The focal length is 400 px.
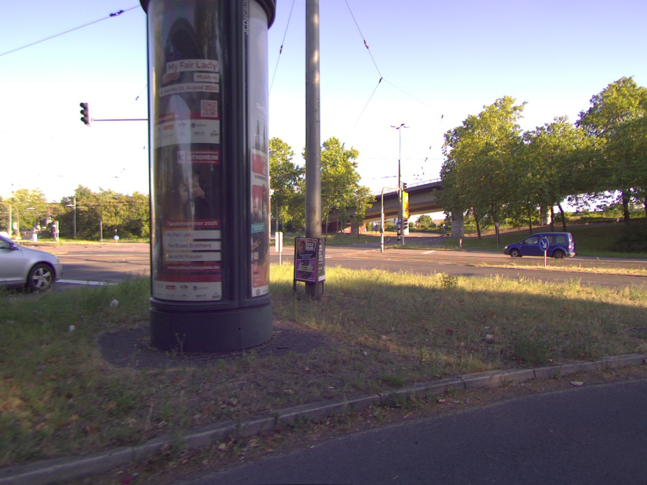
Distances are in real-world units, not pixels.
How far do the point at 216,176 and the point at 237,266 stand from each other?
101 centimetres

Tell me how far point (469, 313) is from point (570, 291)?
14.9 ft

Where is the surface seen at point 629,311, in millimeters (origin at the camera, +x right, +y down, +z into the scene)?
(5769, 1249, 7793)

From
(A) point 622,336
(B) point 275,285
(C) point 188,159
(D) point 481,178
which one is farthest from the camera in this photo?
(D) point 481,178

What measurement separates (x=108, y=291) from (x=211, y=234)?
374 cm

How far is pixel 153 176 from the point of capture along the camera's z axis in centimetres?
450

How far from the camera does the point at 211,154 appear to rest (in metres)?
4.40

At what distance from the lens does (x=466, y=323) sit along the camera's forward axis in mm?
6163

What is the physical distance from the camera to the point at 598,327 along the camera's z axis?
6.34m

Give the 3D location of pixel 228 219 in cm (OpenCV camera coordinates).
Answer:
(-107, -25, 444)

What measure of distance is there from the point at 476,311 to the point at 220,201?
16.1 feet

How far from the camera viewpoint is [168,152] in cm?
440

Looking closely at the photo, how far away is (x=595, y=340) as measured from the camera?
565 cm

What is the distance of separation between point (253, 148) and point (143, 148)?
4.37 feet

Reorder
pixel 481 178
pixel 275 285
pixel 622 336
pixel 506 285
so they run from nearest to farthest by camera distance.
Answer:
pixel 622 336 → pixel 275 285 → pixel 506 285 → pixel 481 178

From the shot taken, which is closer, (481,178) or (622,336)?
(622,336)

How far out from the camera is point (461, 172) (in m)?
51.9

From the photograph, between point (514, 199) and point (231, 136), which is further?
point (514, 199)

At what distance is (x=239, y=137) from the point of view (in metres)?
4.57

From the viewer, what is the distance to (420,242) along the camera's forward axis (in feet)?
147

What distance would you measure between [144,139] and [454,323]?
5.07 meters

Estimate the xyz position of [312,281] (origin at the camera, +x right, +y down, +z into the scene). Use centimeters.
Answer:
(-23, 76, 806)
